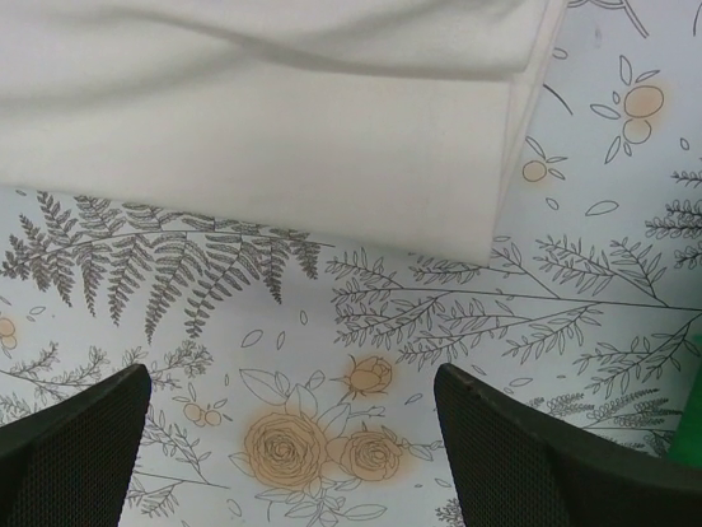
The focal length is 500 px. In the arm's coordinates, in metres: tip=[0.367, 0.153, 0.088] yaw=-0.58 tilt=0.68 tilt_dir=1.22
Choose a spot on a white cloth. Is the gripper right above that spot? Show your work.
White cloth: at (310, 115)
Going straight down, the gripper lands at: (323, 320)
Gap right in the picture ≈ -0.005 m
Gap up in the picture ≈ 0.085 m
Picture right, in the arm's axes = (cos(yaw), sin(yaw)) = (cos(-0.58), sin(-0.58)) = (0.836, -0.548)
Picture up, in the arm's axes = (-sin(yaw), cos(yaw)) = (0.548, 0.836)
Move = gap right × picture right + gap up × picture up = -0.005 × (0.836, -0.548) + 0.085 × (0.548, 0.836) = (0.042, 0.074) m
Target = tip + move = (0.367, 0.153) + (0.042, 0.074) = (0.409, 0.227) m
Distance to move = √(0.042² + 0.074²) = 0.085 m
Lined up (within 0.02 m)? 0.085 ≥ 0.02, so no
